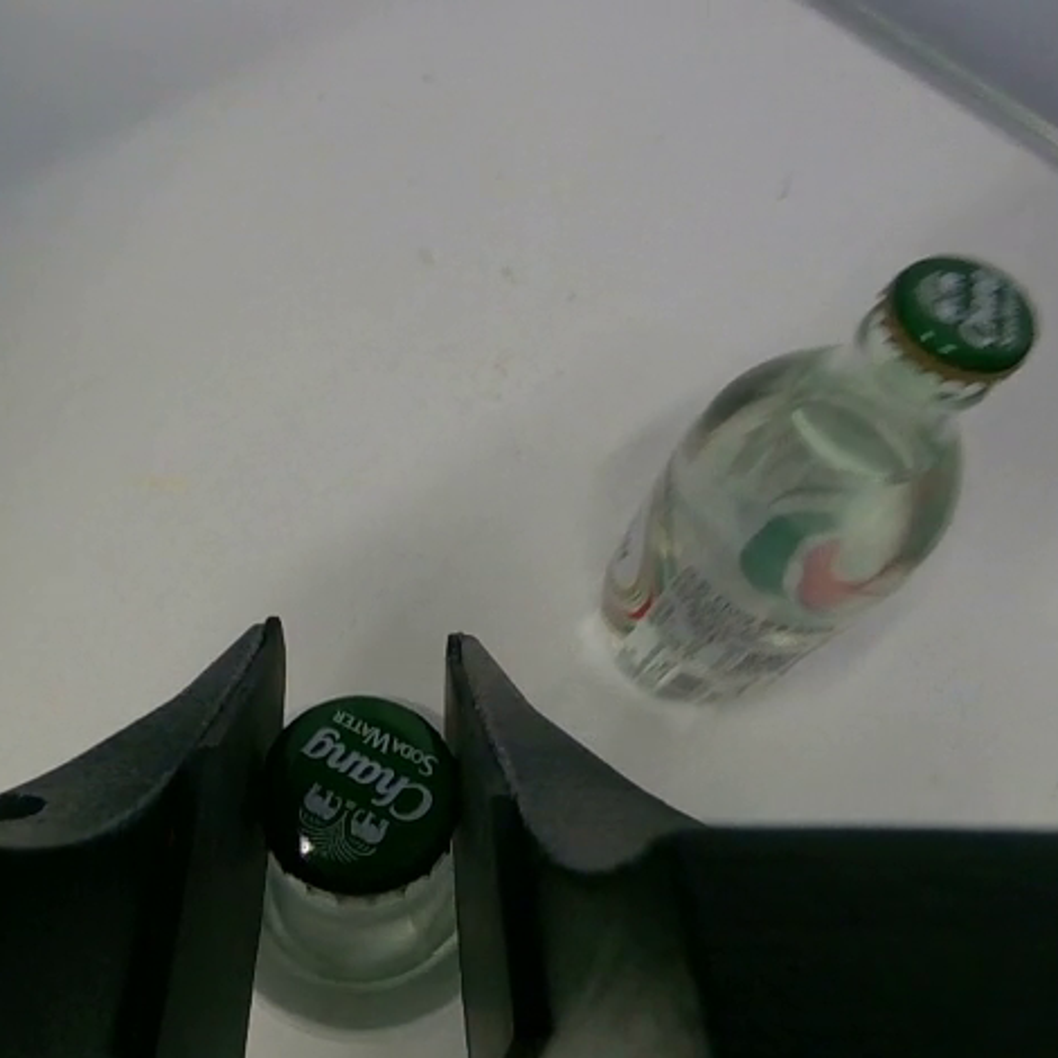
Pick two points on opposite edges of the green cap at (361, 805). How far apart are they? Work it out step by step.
True size ≈ 2.6 cm
Endpoints: (361, 696), (361, 894)
Size in the image = 894 − 696 = 198 px
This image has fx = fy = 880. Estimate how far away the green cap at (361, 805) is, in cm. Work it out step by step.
Depth = focal length × true size ÷ size in the image = 880 × 2.6 ÷ 198 = 11.6 cm
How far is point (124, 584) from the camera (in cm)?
31.0
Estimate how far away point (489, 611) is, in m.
0.312
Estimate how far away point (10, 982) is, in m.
0.047
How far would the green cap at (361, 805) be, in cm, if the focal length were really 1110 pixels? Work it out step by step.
Depth = focal length × true size ÷ size in the image = 1110 × 2.6 ÷ 198 = 14.6 cm
